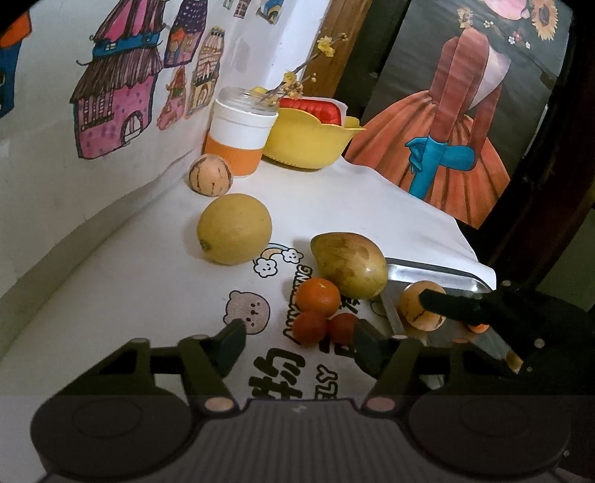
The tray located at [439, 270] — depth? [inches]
Around 11.7 in.
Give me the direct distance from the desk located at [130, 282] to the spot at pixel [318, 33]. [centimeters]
~55.6 cm
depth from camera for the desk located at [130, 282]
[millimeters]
It's 167 mm away.
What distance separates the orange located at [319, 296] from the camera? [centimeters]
I'd say 19.3 cm.
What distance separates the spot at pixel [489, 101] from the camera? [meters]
Maybe 0.607 m.
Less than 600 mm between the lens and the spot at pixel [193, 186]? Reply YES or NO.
YES
